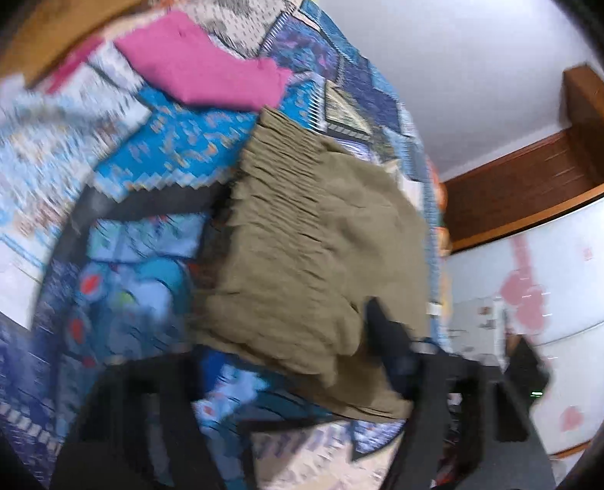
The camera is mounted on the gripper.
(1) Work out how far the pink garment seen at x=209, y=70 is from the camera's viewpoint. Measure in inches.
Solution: I'd estimate 9.4in.
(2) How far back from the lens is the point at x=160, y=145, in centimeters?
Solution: Approximately 17.9cm.
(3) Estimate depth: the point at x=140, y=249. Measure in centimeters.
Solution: The point at x=140, y=249 sits about 11.9cm away.
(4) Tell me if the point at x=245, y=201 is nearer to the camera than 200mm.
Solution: yep
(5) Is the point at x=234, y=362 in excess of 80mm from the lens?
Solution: yep
